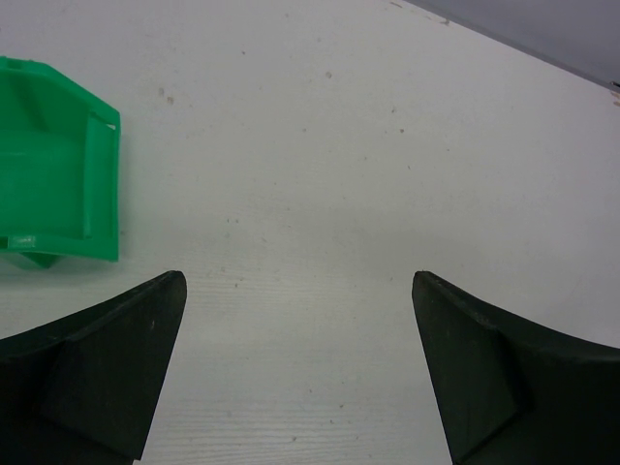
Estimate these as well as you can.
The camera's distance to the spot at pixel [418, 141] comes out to 47cm.
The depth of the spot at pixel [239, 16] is 41cm.
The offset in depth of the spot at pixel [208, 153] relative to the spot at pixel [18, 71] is 12cm.
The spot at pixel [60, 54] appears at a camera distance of 32cm.
